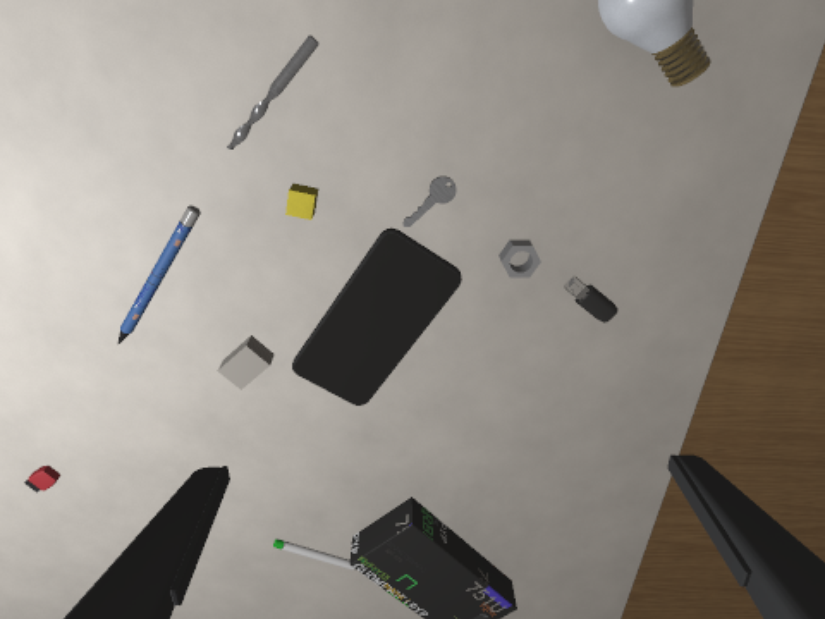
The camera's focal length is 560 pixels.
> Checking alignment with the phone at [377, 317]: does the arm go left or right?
I'm going with left.
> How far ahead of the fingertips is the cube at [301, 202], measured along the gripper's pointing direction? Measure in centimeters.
Around 27.5 cm to go.
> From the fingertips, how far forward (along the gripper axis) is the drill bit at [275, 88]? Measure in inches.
About 11.2 in, forward only.
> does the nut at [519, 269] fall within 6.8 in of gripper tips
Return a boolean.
false
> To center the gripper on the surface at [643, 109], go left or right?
Right, no doubt.
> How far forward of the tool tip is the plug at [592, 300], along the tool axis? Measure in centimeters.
It's 28.2 cm.
